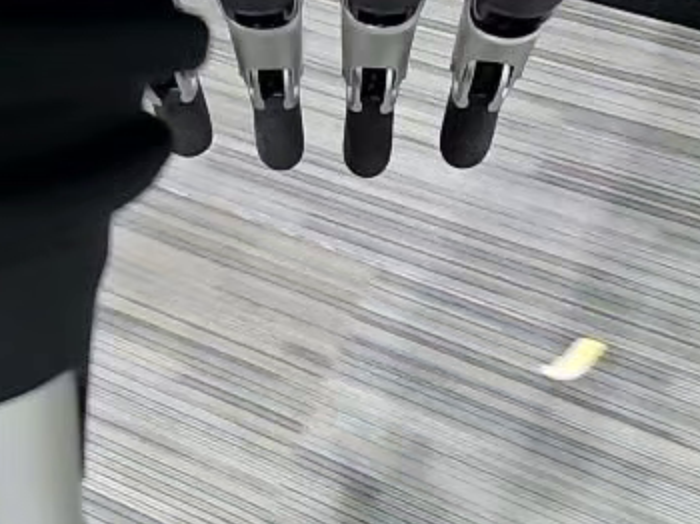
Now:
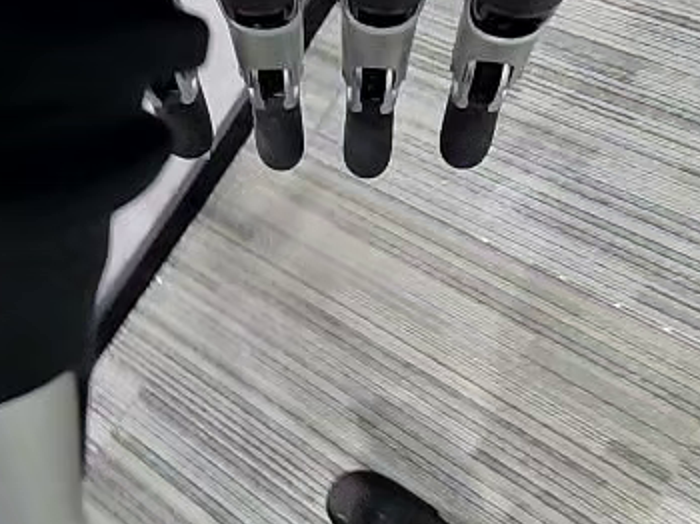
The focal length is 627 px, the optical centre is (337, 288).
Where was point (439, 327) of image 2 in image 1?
[139, 273]
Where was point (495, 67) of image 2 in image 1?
on the gripper
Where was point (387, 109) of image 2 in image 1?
on the gripper
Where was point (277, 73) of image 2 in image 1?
on the gripper
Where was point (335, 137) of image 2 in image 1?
hidden
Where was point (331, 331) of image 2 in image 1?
hidden
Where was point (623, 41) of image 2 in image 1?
hidden
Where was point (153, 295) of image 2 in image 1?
out of view
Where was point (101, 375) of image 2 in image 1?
out of view
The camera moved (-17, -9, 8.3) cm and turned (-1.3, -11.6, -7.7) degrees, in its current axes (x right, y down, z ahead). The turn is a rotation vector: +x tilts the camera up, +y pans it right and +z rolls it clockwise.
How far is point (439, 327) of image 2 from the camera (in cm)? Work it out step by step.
In image 1: (139, 273)
Lens distortion: small
Without the rotation = (139, 273) rotated by (1.3, 11.6, 7.7) degrees = (276, 243)
Disparity in x = 276 - 439 = -163 px
Pixels from centre = 276 - 337 = -61 px
Depth = (focal length · move right - pixels from centre · move ahead) / disparity = (627 · (-17) - (-61) · 8.3) / (-163) = (-10659 - (-506.3)) / (-163) = -10152.7 / (-163) = 62.3 cm
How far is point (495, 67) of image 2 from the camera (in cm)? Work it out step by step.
In image 1: it moves with the camera, so can't triangulate
Estimated depth ≈ 14.2 cm
